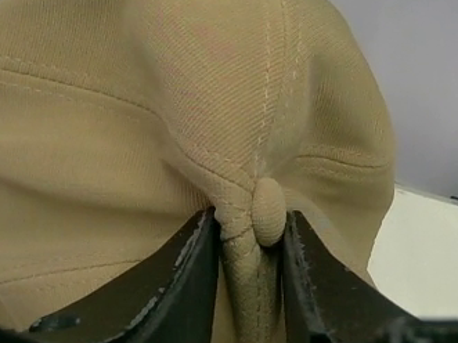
Does the tan cap at (170,73) lie on the left-hand or right-hand side of the gripper?
Answer: left
Along the line the hand is pointing, how far ahead of the fingertips does the tan cap at (170,73) lie, in centimeters?
Answer: 2.6cm
Tell me the sideways distance I'd have to cover to line up with the little top button at (269,202). I need it in centimeters.
Answer: right 0.4cm
